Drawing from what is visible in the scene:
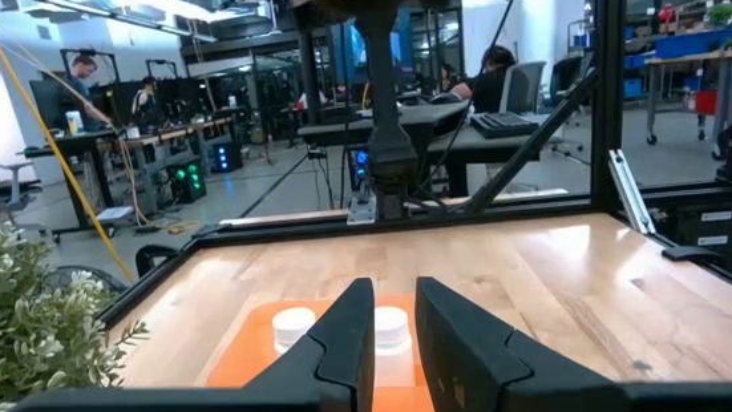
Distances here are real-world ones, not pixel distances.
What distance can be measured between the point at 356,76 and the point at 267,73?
12.065 feet

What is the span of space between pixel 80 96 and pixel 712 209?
13.848 feet

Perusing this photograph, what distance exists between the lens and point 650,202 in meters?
0.705

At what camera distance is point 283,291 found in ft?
1.887

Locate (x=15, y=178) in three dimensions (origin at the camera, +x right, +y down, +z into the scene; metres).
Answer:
(-3.128, -0.243, 3.688)

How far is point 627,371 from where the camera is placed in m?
0.357

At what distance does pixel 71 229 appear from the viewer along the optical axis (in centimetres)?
381.3

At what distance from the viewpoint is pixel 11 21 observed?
12.712 ft

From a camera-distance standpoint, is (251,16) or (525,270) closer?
(525,270)

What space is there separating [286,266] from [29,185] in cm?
453.9

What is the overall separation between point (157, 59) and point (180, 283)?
15.248 feet

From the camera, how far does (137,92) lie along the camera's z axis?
3796 millimetres

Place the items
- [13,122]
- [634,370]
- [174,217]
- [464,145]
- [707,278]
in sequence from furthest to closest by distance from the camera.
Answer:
1. [13,122]
2. [174,217]
3. [464,145]
4. [707,278]
5. [634,370]

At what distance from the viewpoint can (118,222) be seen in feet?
12.048

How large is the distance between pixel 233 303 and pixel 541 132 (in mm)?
575

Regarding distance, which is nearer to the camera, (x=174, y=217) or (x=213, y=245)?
(x=213, y=245)

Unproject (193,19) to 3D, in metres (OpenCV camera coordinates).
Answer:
(-1.856, -2.003, 4.569)

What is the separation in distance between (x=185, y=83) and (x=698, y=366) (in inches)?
184.98

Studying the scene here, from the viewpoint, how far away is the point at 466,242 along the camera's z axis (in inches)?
26.46

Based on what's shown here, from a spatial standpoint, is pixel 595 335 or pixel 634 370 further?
pixel 595 335

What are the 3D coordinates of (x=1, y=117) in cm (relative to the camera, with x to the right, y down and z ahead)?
(-337.2, -81.9, 383.7)

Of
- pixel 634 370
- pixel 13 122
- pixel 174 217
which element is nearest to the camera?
pixel 634 370

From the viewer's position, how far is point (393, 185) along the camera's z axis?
754mm
